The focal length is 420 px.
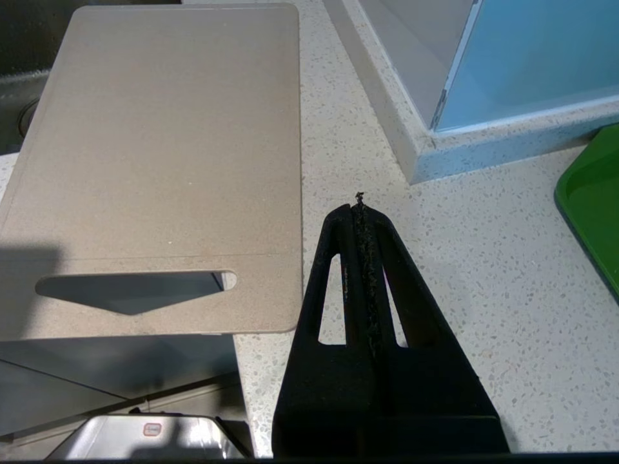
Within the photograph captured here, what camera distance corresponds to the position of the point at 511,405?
26.9cm

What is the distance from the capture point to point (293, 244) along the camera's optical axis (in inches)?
13.04

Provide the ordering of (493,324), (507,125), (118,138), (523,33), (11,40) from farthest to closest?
1. (11,40)
2. (118,138)
3. (507,125)
4. (493,324)
5. (523,33)

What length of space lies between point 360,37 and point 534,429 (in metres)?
0.346

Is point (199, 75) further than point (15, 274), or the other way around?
point (199, 75)

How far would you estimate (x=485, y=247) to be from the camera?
0.326 m

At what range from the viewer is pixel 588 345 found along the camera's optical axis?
28.5 cm

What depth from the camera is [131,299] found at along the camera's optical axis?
315 mm

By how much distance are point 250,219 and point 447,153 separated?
0.168 meters

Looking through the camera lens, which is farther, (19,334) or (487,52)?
(19,334)

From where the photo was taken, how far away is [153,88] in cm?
41.8

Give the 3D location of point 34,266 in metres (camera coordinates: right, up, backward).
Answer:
(-0.216, -0.027, -0.329)

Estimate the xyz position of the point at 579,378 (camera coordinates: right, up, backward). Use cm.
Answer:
(18.3, -9.9, -27.5)

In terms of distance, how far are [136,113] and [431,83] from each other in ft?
0.901

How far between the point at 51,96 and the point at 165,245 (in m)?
0.218

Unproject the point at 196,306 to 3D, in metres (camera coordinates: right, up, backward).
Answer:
(-0.083, -0.055, -0.310)

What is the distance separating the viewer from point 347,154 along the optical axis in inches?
14.78

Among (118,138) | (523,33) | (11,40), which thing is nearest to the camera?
(523,33)

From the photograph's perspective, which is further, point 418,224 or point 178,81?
point 178,81

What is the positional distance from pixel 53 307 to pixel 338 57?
351 millimetres

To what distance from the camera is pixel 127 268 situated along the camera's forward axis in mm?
326

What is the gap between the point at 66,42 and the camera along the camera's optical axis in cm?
45.2

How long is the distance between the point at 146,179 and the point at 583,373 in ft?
1.209
